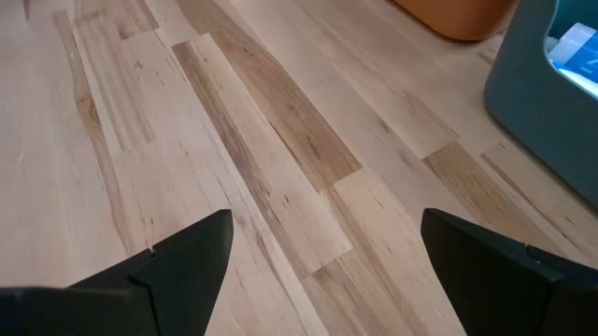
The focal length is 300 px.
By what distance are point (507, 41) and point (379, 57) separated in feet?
0.383

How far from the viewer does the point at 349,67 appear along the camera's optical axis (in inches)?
11.92

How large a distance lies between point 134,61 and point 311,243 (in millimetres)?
268

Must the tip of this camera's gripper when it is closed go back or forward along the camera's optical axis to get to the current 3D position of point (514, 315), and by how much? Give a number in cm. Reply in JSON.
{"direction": "back", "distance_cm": 4.3}

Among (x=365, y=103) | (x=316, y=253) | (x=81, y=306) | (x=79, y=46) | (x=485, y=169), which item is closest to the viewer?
(x=81, y=306)

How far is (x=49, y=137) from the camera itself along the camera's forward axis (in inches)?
10.43

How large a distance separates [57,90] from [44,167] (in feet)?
0.307

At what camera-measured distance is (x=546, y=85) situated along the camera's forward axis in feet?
0.652

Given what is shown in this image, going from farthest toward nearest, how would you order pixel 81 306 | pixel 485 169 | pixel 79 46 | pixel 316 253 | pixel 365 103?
pixel 79 46 → pixel 365 103 → pixel 485 169 → pixel 316 253 → pixel 81 306

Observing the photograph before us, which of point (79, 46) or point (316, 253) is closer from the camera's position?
point (316, 253)

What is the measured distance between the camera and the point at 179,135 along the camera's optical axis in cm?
26.3

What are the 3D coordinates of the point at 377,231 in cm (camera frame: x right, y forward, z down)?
(5.3, 21.7, 4.4)

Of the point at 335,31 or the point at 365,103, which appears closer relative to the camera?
the point at 365,103

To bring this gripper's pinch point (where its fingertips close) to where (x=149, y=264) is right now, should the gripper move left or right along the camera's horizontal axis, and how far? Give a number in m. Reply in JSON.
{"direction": "left", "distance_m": 0.044}

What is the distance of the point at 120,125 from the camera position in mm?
270

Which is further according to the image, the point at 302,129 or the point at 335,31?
the point at 335,31

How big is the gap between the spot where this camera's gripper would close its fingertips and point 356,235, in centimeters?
11.3

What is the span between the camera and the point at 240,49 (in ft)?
1.047

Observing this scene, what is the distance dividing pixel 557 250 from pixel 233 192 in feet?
0.773

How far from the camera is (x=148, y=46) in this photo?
0.325 meters

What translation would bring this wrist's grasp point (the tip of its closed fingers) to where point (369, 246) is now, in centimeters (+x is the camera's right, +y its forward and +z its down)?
(3.5, 10.2, 3.6)

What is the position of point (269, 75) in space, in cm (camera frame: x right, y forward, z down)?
(-3.5, 29.9, -9.4)

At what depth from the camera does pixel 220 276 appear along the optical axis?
93 mm

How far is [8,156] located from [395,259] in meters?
0.328

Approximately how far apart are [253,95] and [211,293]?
227 millimetres

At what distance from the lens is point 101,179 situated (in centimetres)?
24.2

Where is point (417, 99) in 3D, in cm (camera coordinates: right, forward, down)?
(10.5, 28.0, -6.6)
